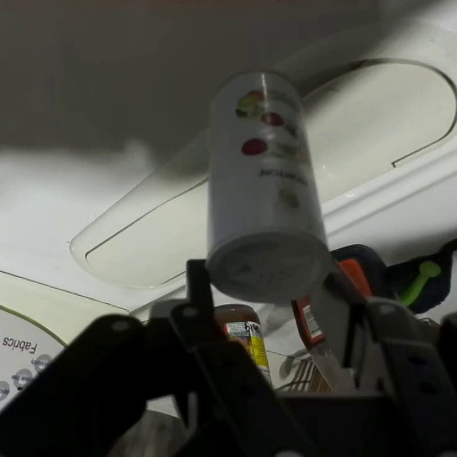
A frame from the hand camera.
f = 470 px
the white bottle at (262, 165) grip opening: 3.8cm
